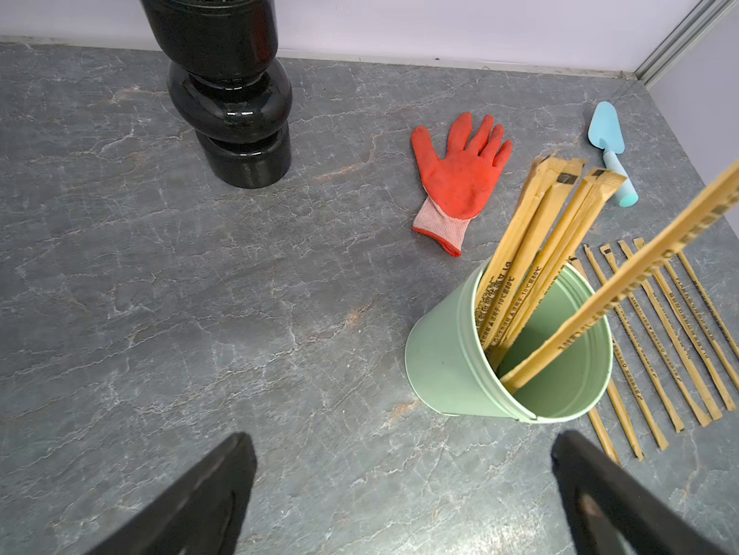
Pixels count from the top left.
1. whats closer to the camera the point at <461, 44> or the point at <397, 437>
The point at <397, 437>.
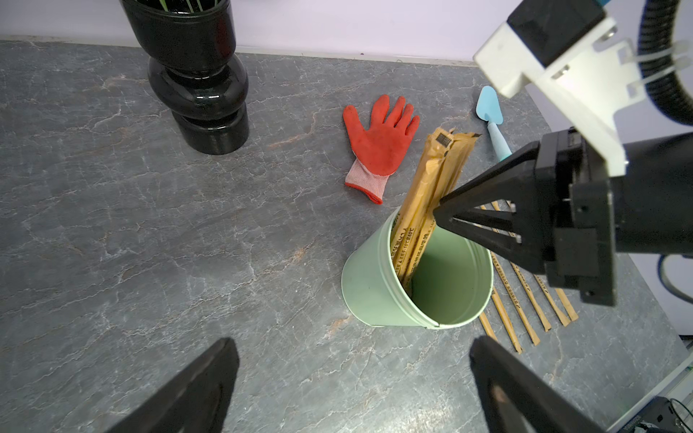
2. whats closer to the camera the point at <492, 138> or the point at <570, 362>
The point at <570, 362>.
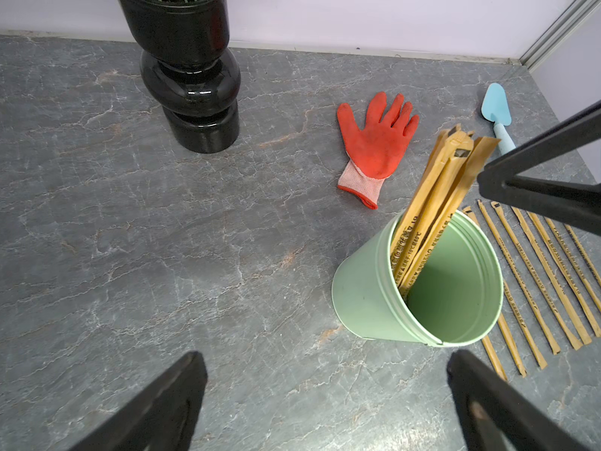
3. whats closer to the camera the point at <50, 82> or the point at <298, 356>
The point at <298, 356>.
